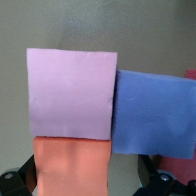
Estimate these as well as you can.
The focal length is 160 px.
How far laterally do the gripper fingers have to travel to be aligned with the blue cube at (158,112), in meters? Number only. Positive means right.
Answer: 0.049
